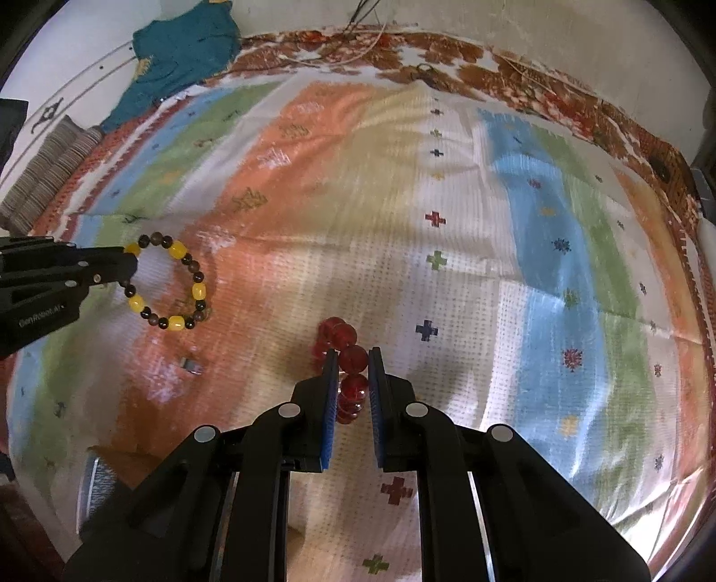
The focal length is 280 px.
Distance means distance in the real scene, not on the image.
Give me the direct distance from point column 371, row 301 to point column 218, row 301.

127 mm.

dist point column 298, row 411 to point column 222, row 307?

162 mm.

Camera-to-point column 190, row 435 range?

61 mm.

